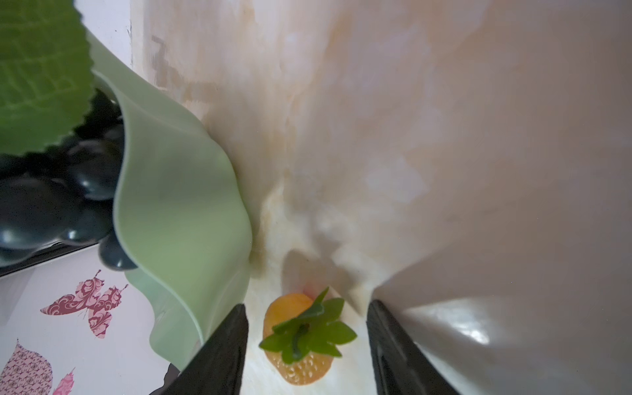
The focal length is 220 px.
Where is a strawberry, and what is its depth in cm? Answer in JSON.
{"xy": [303, 329], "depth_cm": 9.7}
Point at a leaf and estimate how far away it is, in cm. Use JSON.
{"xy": [339, 333], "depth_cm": 9.6}
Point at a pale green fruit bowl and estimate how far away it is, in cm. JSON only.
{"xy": [181, 217], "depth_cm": 9.2}
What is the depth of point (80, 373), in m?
0.63
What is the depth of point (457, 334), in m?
0.07
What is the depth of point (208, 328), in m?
0.09
